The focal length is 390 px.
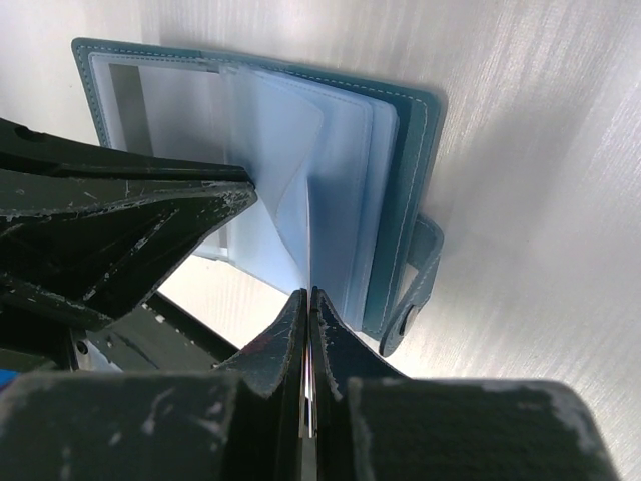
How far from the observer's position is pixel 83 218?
13.0 cm

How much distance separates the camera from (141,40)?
0.616ft

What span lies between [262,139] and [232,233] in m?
0.06

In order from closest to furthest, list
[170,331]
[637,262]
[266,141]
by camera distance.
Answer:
[637,262], [266,141], [170,331]

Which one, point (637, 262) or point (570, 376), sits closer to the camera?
point (637, 262)

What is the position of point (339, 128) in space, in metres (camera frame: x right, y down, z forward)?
(0.006, -0.040, 0.137)

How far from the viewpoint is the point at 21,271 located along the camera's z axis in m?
0.12

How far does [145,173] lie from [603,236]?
151mm

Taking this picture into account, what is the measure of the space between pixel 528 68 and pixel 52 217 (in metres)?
0.14

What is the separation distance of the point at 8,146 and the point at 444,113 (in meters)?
0.14

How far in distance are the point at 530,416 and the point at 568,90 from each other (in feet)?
0.33

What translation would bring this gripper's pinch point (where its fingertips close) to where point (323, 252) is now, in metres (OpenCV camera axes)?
(0.005, -0.017, 0.013)

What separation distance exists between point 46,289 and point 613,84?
17.8cm

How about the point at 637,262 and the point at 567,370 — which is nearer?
the point at 637,262

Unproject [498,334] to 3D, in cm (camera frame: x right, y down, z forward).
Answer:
(6.4, 3.3, 14.1)

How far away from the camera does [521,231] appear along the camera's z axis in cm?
12.3

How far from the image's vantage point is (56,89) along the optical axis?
25.2cm

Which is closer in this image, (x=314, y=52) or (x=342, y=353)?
(x=342, y=353)

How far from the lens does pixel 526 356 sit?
13.8cm

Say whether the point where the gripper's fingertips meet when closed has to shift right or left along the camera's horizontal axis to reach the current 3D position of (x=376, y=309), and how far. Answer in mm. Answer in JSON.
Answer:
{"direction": "right", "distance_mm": 27}

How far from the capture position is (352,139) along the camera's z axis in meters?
0.14

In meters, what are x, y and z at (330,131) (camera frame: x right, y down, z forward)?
(0.003, -0.040, 0.140)

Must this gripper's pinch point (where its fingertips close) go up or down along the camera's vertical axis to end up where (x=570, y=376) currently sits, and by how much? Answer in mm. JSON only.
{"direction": "down", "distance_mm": 25}

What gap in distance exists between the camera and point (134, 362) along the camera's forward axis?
1.154 feet

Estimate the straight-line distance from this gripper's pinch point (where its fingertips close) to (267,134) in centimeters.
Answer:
6.6

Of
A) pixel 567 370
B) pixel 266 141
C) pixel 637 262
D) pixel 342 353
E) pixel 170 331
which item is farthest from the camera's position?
pixel 170 331

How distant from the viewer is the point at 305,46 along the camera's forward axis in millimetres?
139
